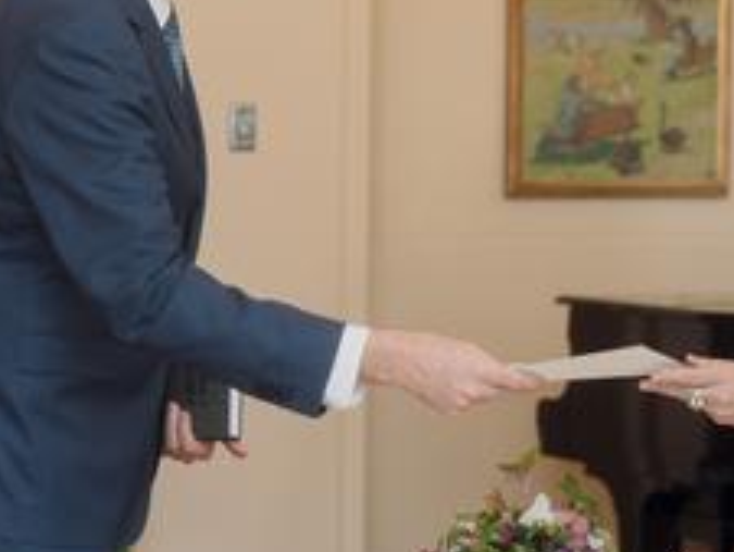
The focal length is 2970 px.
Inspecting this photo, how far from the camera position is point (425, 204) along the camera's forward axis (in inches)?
311

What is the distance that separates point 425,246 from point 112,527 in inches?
180

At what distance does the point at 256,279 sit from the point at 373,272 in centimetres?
52

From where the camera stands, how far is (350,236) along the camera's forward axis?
747 cm

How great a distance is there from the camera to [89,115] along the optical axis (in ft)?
10.6

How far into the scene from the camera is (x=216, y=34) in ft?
24.0

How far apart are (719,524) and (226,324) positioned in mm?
3708

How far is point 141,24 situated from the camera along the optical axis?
3325mm

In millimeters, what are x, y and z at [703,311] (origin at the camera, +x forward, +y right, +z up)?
(6685, 759, -81)

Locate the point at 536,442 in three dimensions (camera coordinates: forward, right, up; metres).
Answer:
(7.85, 0.45, -0.44)

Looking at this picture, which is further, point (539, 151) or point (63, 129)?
point (539, 151)

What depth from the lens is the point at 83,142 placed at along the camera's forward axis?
3227 millimetres

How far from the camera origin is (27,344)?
330 centimetres

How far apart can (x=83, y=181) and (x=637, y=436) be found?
3.90 m

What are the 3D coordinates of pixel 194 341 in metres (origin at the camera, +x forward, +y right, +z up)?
(3.24, -0.19, -0.07)

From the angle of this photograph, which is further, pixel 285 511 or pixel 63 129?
pixel 285 511

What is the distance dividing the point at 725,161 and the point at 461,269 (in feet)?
2.72

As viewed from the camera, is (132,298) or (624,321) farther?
(624,321)

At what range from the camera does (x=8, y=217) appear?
3.31 metres

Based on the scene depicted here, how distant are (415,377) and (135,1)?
1.71 feet

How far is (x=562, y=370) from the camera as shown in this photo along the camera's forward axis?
309 cm
